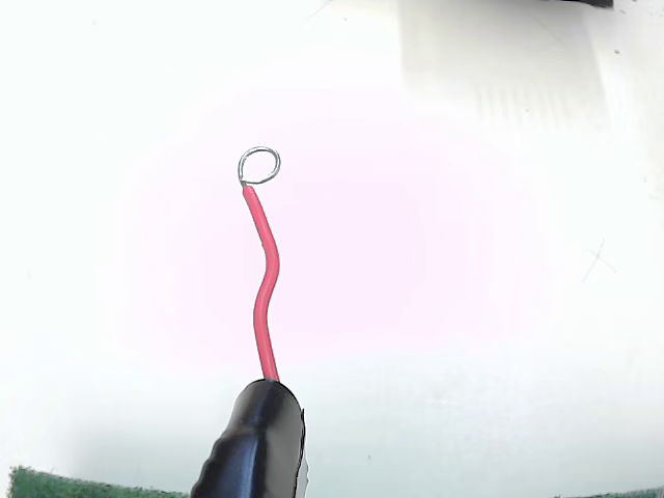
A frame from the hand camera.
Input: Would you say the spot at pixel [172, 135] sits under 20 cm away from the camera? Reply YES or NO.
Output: NO
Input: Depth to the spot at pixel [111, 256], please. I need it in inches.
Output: Depth: 9.9 in.
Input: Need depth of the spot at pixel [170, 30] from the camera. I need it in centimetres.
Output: Estimated at 29.8 cm.
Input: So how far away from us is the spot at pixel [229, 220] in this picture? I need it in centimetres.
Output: Somewhere near 25.8 cm.
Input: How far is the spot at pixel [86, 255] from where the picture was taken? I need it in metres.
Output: I'd say 0.252 m.
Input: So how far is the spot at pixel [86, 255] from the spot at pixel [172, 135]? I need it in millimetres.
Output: Somewhere around 60 mm.
